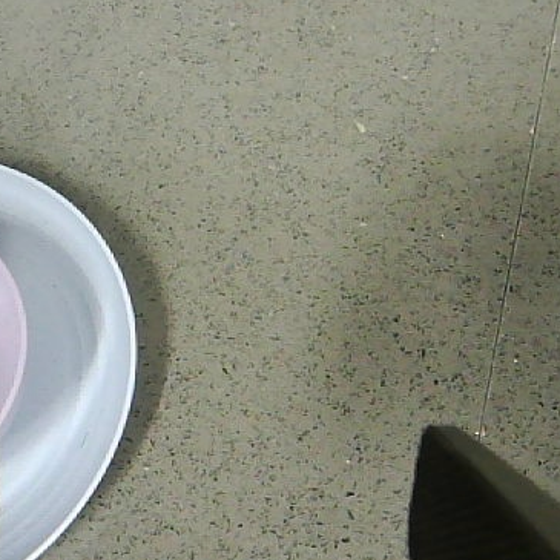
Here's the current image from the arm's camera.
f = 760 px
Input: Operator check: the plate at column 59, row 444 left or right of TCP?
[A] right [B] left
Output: [B]
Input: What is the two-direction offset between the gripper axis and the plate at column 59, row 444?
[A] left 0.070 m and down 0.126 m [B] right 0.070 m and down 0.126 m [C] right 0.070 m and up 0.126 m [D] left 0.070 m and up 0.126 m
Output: [A]
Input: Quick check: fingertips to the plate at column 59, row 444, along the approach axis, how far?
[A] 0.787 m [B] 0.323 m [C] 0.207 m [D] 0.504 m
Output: [C]
